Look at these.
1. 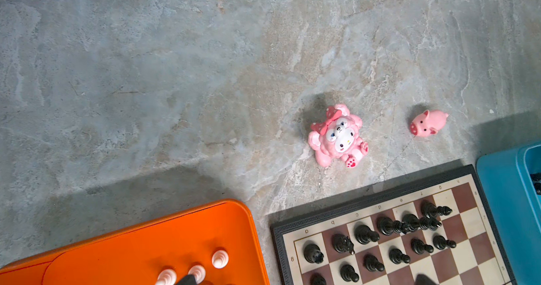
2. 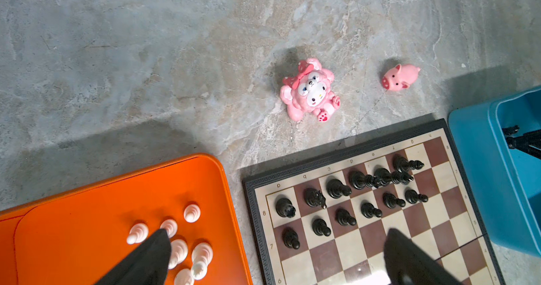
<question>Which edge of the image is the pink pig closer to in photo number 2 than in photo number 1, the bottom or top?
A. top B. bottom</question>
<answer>A. top</answer>
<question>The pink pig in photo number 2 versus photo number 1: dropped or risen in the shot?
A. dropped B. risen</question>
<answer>B. risen</answer>
